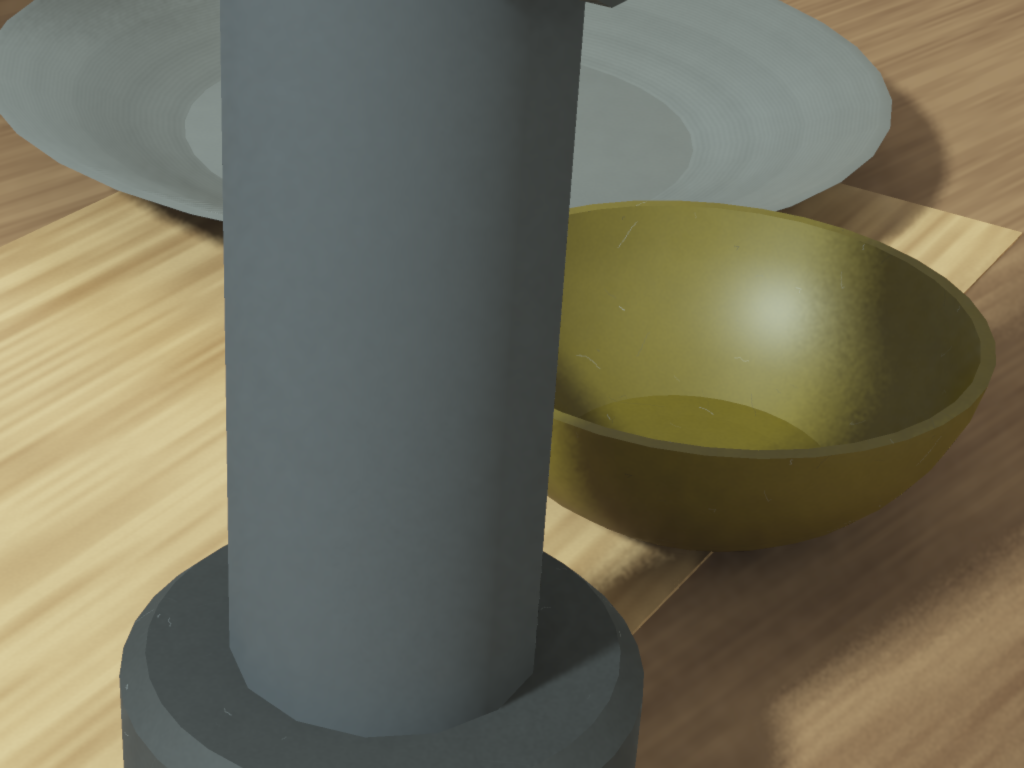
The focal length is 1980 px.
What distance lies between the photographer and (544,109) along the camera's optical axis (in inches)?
9.79

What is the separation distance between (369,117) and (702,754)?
14.9 cm

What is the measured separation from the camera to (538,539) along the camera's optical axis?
0.944 feet

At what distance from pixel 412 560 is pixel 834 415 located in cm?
18.0

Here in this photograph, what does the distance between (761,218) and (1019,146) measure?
18.9 centimetres

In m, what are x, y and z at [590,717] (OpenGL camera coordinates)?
(0.012, -0.049, -0.293)

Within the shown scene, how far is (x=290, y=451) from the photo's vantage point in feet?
0.88

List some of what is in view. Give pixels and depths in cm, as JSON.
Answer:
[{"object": "bowl", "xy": [750, 374], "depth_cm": 44.4}]

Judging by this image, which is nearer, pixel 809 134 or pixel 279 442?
pixel 279 442

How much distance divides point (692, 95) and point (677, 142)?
3.3 centimetres

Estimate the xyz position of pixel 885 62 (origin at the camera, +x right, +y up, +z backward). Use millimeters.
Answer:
(125, 108, -663)

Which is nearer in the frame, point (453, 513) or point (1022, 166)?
point (453, 513)

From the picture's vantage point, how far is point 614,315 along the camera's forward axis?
44.6 cm

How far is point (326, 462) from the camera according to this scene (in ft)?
0.87

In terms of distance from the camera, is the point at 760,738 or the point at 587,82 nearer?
the point at 760,738

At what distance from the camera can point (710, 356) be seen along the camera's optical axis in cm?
44.7

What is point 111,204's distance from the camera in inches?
20.72

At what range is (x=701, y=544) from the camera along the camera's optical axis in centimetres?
37.7
